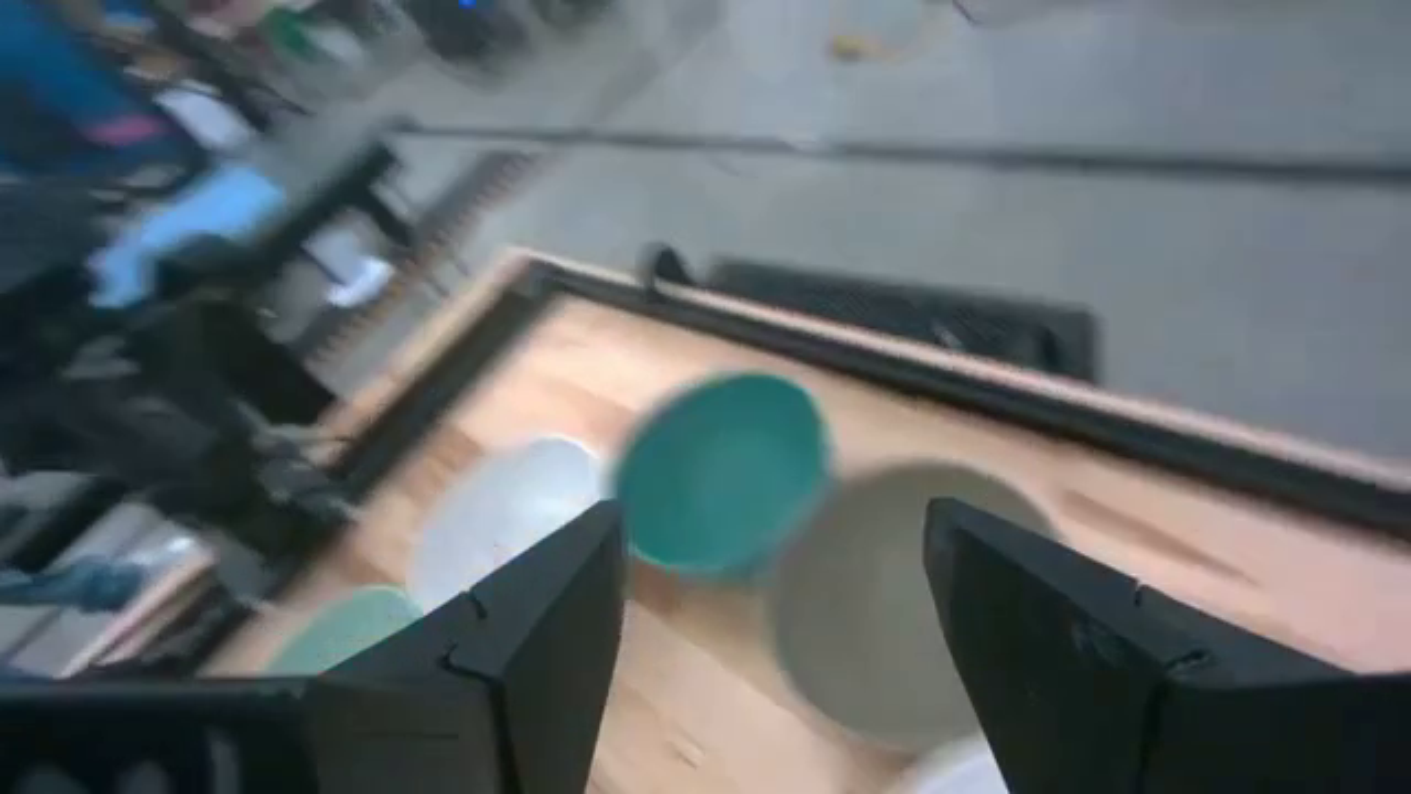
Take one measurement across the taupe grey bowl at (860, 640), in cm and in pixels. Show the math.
Real size: about 14.4 cm
Edges: (848, 728), (940, 463)
Apparent size = sqrt((940 - 848)^2 + (728 - 463)^2) = 281 px
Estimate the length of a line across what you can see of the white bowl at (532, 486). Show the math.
Real size: about 16.3 cm
Edges: (410, 567), (585, 451)
Apparent size = sqrt((585 - 410)^2 + (567 - 451)^2) = 210 px
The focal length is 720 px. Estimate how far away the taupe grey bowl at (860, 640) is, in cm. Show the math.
Distance = focal length * real size / apparent size = 720 * 14.4 / 281 = 36.9 cm
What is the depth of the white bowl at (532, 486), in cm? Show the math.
Distance = focal length * real size / apparent size = 720 * 16.3 / 210 = 55.9 cm
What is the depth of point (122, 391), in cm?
35.3
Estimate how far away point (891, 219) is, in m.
2.052
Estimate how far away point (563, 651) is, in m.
0.073
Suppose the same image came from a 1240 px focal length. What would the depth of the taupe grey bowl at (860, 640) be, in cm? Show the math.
Distance = focal length * real size / apparent size = 1240 * 14.4 / 281 = 63.5 cm
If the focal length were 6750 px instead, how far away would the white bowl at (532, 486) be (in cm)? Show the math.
Distance = focal length * real size / apparent size = 6750 * 16.3 / 210 = 523.9 cm
